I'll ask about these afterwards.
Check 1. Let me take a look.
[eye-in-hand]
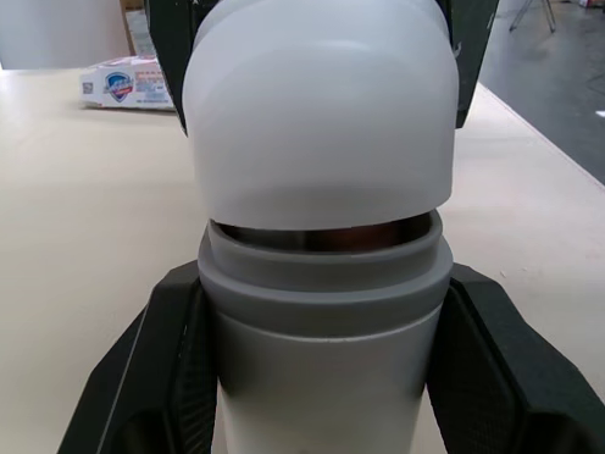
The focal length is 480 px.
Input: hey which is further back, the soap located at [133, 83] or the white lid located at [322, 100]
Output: The soap
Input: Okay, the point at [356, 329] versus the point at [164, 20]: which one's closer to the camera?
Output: The point at [356, 329]
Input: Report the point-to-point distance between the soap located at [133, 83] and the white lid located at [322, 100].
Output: About 39.1 centimeters
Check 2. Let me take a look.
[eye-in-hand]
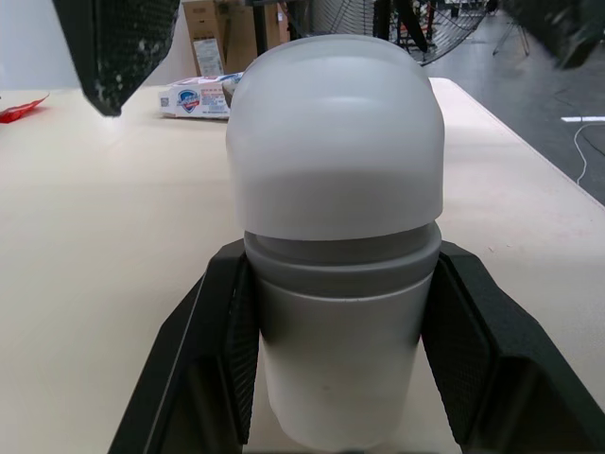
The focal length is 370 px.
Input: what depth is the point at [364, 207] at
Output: About 6.3 centimeters
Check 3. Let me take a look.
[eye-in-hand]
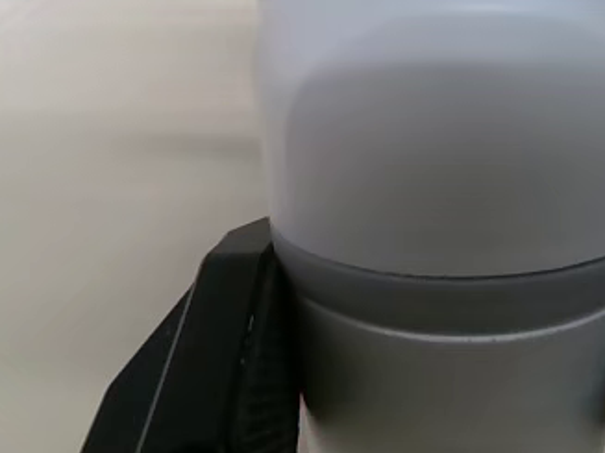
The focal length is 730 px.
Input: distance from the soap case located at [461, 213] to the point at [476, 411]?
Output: About 2.3 centimeters
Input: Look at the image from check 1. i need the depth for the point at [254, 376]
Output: About 7.5 centimeters
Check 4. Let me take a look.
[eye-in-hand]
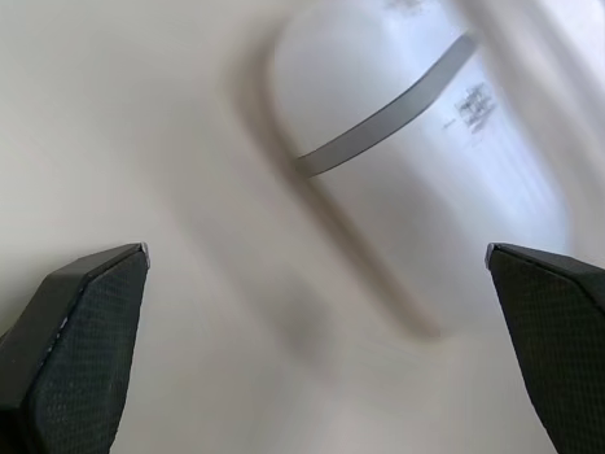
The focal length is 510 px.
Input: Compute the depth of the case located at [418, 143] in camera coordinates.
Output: About 12.2 centimeters
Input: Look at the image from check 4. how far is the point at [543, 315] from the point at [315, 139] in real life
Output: About 6.7 centimeters
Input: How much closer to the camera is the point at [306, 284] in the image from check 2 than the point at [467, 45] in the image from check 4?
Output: 6.9 centimeters
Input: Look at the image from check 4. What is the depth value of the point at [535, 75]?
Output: About 30.5 centimeters
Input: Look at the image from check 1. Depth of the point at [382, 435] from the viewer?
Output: About 8.2 centimeters
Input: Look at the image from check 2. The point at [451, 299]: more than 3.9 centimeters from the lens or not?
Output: Yes
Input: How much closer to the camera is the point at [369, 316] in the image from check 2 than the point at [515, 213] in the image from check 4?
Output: 7.0 centimeters
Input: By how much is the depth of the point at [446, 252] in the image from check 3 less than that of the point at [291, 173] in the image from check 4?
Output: 7.9 centimeters
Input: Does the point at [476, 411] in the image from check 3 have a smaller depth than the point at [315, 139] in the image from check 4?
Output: Yes
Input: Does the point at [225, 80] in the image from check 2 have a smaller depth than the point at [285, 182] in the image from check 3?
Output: No
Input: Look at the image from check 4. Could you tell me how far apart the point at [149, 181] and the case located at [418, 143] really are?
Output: About 6.4 centimeters
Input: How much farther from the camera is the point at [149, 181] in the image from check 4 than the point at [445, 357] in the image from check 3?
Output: 4.4 centimeters
